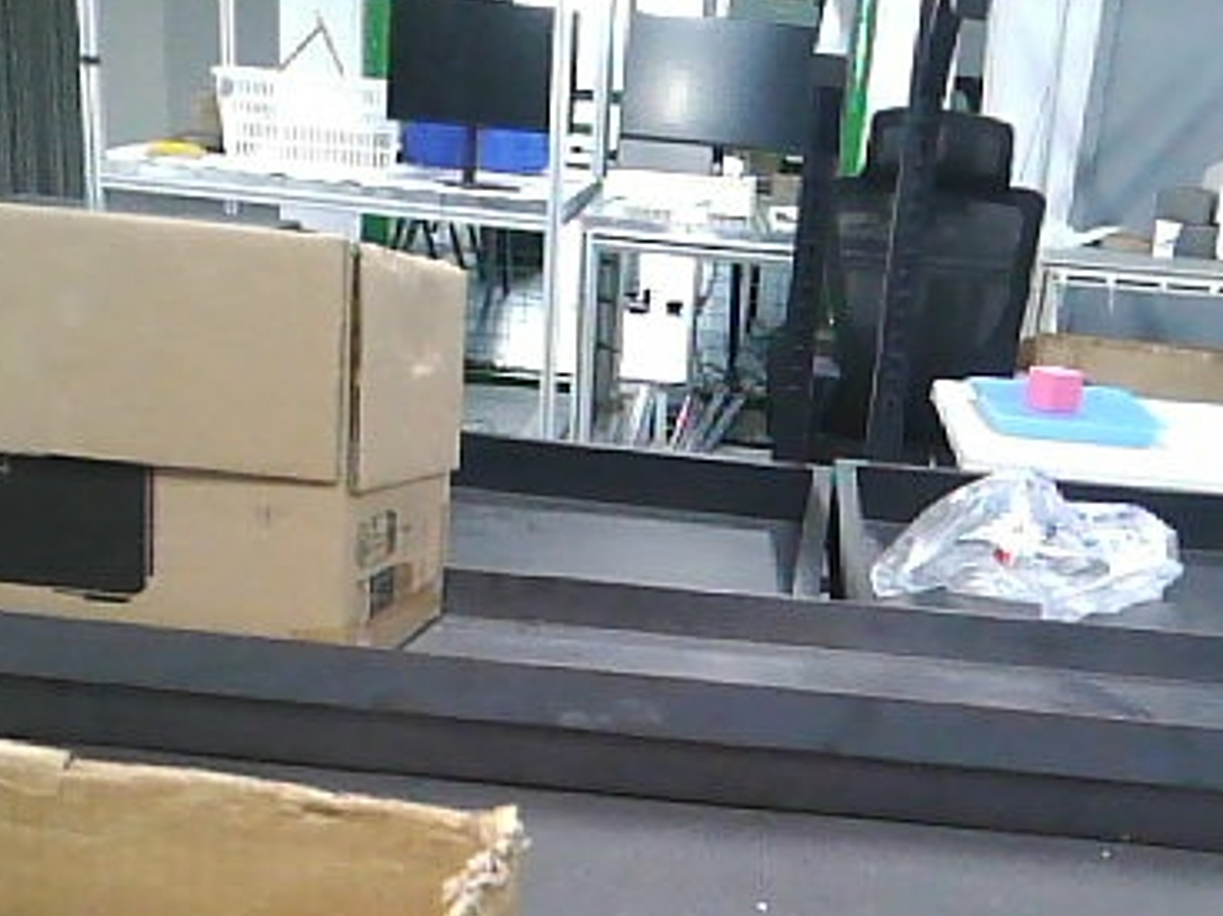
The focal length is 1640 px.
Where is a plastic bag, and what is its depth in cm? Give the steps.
Location: (1008, 537)
Opposite edges: (907, 528), (1178, 561)
Size in pixels = √((1178 - 907)² + (561 - 528)²) = 273 px
Physical size ≈ 27.4 cm
Distance from the camera = focal length · physical size / size in pixels = 1640 · 27.4 / 273 = 164.6 cm
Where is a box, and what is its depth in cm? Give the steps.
Location: (111, 418)
Opposite edges: (28, 612), (67, 210)
Size in pixels = √((67 - 28)² + (612 - 210)²) = 404 px
Physical size ≈ 23.2 cm
Distance from the camera = focal length · physical size / size in pixels = 1640 · 23.2 / 404 = 94.2 cm
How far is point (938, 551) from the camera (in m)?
1.633
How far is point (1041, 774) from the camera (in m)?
0.922
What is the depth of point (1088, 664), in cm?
118.0
